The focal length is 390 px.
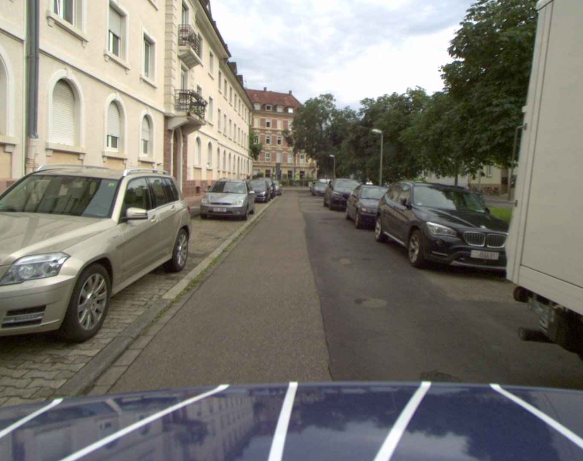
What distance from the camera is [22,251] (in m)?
3.56

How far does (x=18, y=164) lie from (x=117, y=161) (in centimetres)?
433

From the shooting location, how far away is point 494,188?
4309 cm

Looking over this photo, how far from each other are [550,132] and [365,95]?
115ft

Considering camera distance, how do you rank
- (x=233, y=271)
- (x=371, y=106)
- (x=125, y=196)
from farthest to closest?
(x=371, y=106), (x=233, y=271), (x=125, y=196)

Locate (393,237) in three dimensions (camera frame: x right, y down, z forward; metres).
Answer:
(2.12, 0.14, 8.24)

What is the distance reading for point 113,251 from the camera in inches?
168

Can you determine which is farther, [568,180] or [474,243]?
[474,243]

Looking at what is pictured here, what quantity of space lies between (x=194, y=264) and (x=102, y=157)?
18.7 ft

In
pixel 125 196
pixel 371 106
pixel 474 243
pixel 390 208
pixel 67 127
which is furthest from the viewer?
pixel 371 106

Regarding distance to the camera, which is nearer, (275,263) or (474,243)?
(474,243)

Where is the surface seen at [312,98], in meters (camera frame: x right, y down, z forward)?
(2.91, -18.59, 53.54)

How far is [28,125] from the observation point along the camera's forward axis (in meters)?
7.98

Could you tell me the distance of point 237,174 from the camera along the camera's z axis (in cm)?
3862

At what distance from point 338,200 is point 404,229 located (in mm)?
11673

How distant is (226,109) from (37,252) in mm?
30198

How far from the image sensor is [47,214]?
17.8 ft

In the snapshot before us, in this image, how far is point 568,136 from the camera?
8.21 ft

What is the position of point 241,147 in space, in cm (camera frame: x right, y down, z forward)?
(-532, -875, 4049)

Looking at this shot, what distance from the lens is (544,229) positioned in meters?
2.70

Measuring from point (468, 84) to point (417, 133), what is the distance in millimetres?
8247

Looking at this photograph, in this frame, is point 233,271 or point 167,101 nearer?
point 233,271

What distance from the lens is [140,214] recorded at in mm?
5251
